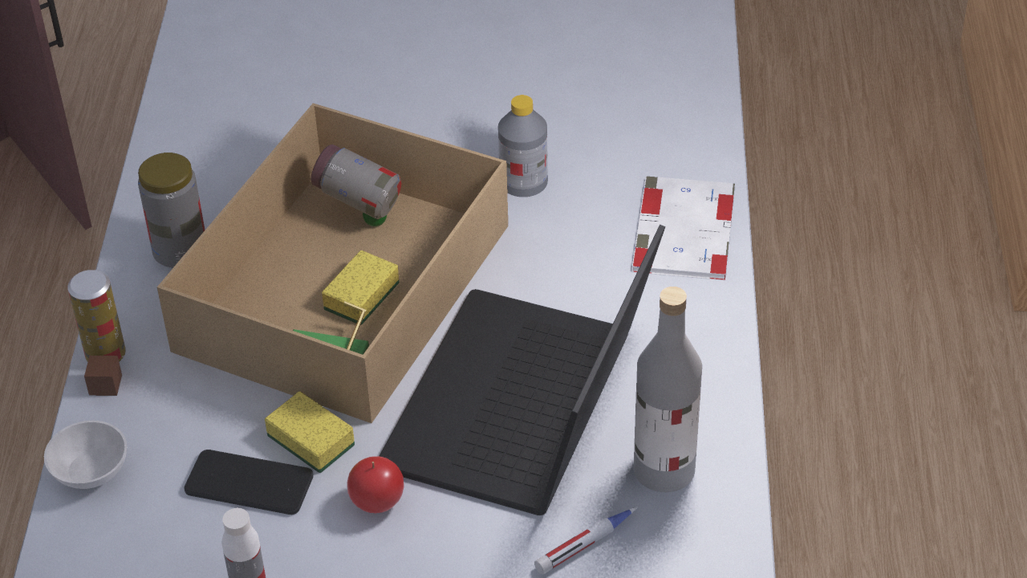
Operator: Is the spot at 547,565 set back farther from the camera than the spot at 186,242?
a. No b. Yes
Robot: a.
Operator: Is the bottle seen at 667,401 set back farther from the camera than the book seen at 687,228?
a. Yes b. No
Robot: b.
Operator: Is the spot at 355,67 set back farther from the camera than the spot at 336,371?
a. No b. Yes
Robot: b.
Operator: Is the spot at 829,474 set back farther from the camera than the marker seen at 580,542?
a. No b. Yes
Robot: b.
